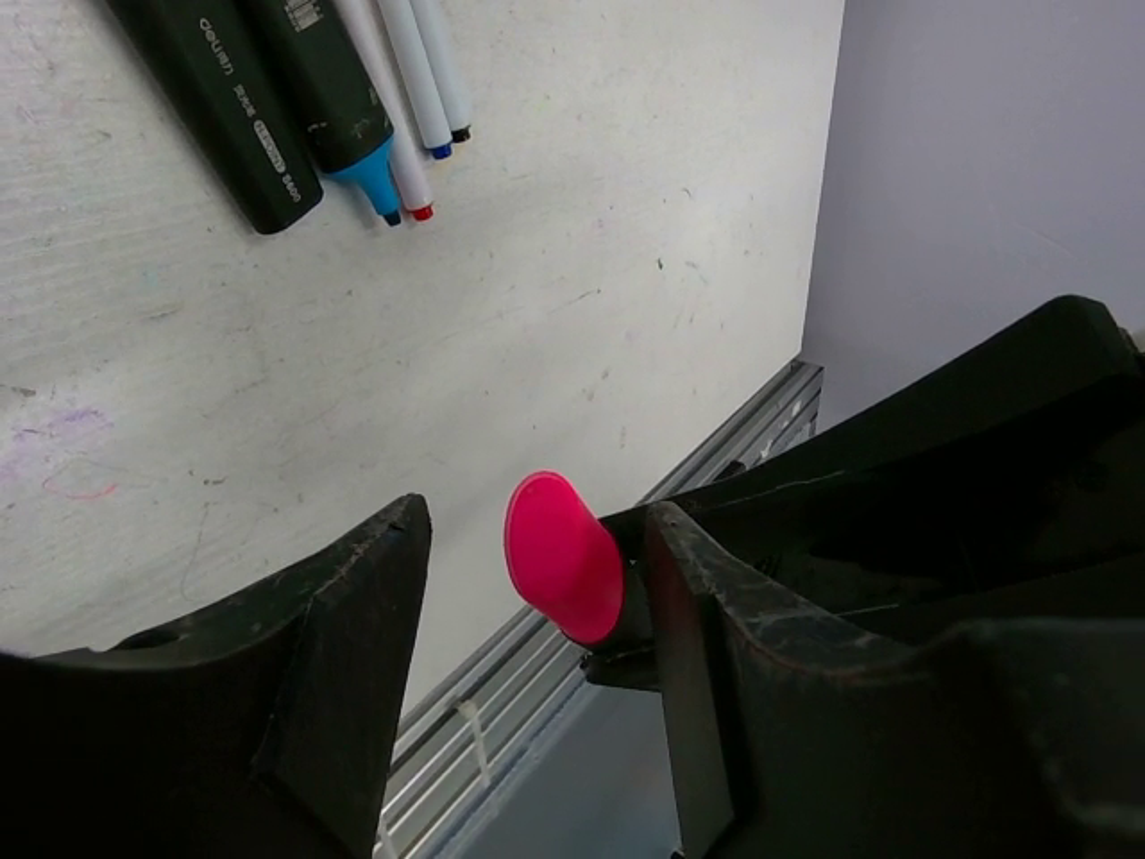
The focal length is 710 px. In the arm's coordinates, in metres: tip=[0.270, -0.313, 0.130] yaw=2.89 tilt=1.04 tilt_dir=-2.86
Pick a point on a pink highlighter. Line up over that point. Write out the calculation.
Pink highlighter: pixel (566, 564)
Spot straight below the gripper: (533, 515)
Error right in the image ≈ -0.009 m, ignoring height (the point only appears right of the landing spot because of the viewpoint)
Error up in the image ≈ -0.002 m
Image right, in the arm's axes = (cos(yaw), sin(yaw)) = (cos(2.89), sin(2.89)) = (-0.969, 0.249)
Image up, in the arm's axes = (-sin(yaw), cos(yaw)) = (-0.249, -0.969)
Move = error right · image right + error up · image up = -0.009 · (-0.969, 0.249) + (-0.002) · (-0.249, -0.969) = (0.009, 0.000) m
Goal = tip + move = (0.270, -0.313) + (0.009, 0.000) = (0.279, -0.313) m
Length of the move = √(0.009² + 0.000²) = 0.009 m
Lined up before moving (within 0.02 m)? 0.009 < 0.02, so yes
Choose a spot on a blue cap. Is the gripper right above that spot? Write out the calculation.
Blue cap: pixel (367, 174)
Spot straight below the gripper: (533, 515)
Error right in the image ≈ 0.050 m, ignoring height (the point only appears left of the landing spot because of the viewpoint)
Error up in the image ≈ 0.061 m
Image right, in the arm's axes = (cos(yaw), sin(yaw)) = (cos(2.89), sin(2.89)) = (-0.969, 0.249)
Image up, in the arm's axes = (-sin(yaw), cos(yaw)) = (-0.249, -0.969)
Move = error right · image right + error up · image up = 0.050 · (-0.969, 0.249) + 0.061 · (-0.249, -0.969) = (-0.064, -0.047) m
Goal = tip + move = (0.270, -0.313) + (-0.064, -0.047) = (0.206, -0.360) m
Length of the move = √((-0.064)² + (-0.047)²) = 0.079 m
Lined up (within 0.02 m)? 0.079 ≥ 0.02, so no
